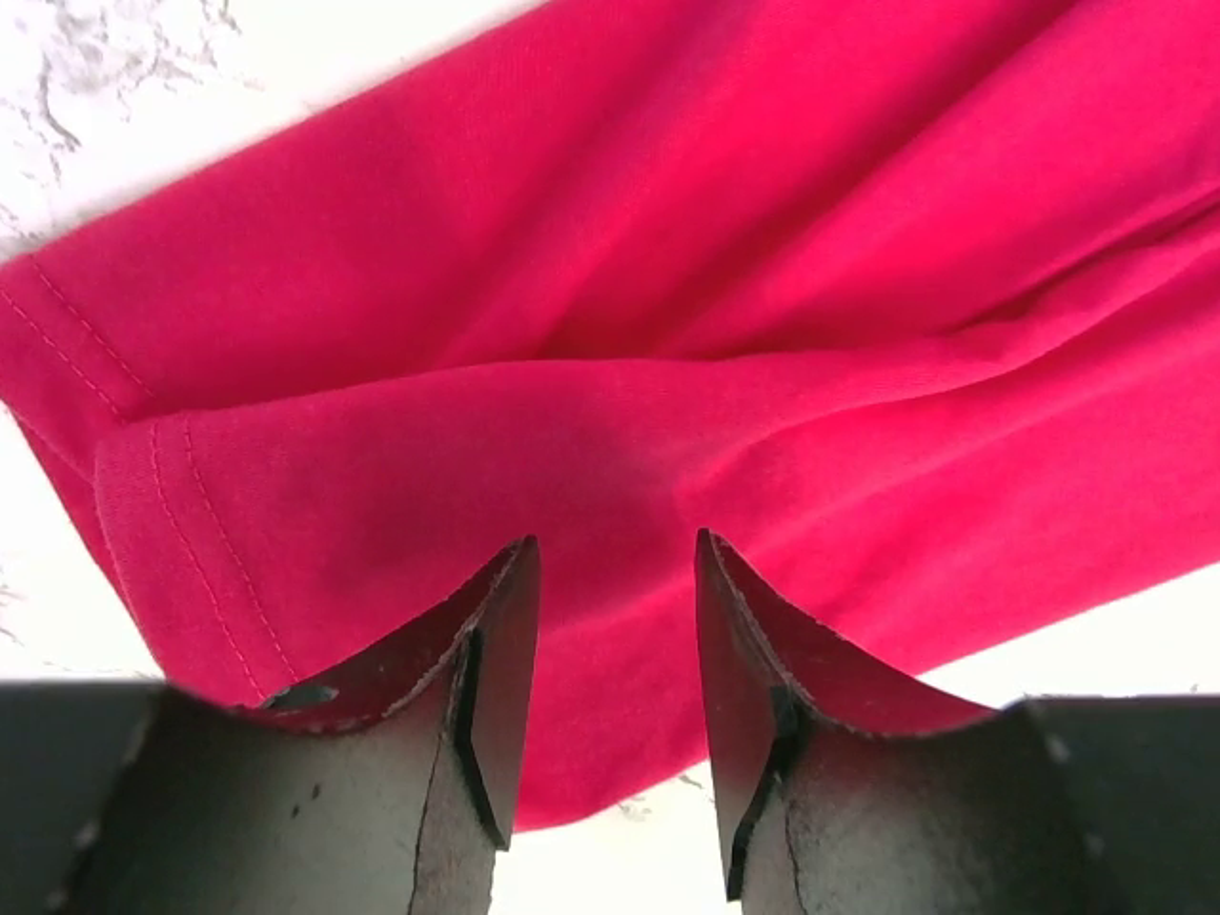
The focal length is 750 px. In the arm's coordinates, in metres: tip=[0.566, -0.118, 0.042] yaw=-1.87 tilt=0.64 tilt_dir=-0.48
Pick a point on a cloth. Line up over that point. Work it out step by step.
Cloth: at (832, 284)
Going straight down, the gripper lands at: (606, 536)
Error right in the picture ≈ 0.049 m
Error up in the picture ≈ 0.052 m
Picture right, in the arm's axes = (cos(yaw), sin(yaw)) = (cos(-1.87), sin(-1.87)) = (-0.295, -0.956)
Picture up, in the arm's axes = (-sin(yaw), cos(yaw)) = (0.956, -0.295)
Move = error right × picture right + error up × picture up = 0.049 × (-0.295, -0.956) + 0.052 × (0.956, -0.295) = (0.035, -0.062) m
New position = tip + move = (0.566, -0.118) + (0.035, -0.062) = (0.601, -0.180) m
Distance to move = √(0.035² + (-0.062)²) = 0.071 m
Lined up before moving (within 0.02 m)? 0.071 ≥ 0.02, so no
